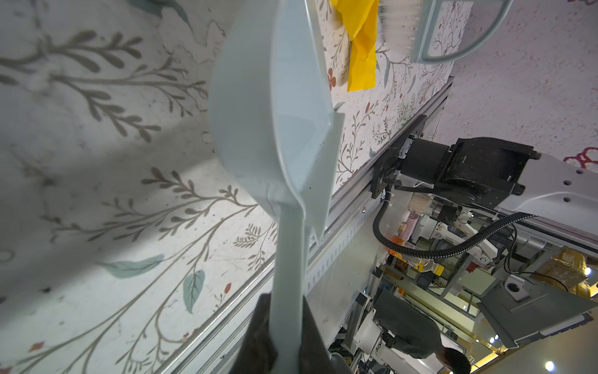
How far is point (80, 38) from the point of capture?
6.6 centimetres

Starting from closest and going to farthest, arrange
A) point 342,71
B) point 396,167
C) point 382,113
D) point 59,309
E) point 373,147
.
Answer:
point 59,309
point 342,71
point 382,113
point 373,147
point 396,167

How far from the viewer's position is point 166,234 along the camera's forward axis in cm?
11.1

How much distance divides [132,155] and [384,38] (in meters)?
0.231

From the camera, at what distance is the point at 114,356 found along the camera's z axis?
11.4 cm

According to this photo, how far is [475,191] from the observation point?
0.944ft

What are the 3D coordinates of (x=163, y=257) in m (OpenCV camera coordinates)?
(-0.064, 0.036, 0.114)

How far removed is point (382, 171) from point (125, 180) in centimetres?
32.5

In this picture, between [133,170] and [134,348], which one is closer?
[133,170]

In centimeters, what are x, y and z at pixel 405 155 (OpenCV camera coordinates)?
(21.0, -4.9, 35.3)

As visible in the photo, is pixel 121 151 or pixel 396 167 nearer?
pixel 121 151

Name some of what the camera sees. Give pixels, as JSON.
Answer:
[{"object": "pale blue-grey plastic dustpan", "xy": [268, 97]}]

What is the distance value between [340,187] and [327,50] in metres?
0.145

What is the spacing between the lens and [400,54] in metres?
0.241

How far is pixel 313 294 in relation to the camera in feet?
1.047

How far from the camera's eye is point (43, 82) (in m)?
0.063

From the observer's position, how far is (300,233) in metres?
0.079

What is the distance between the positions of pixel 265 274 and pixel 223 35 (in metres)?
0.174
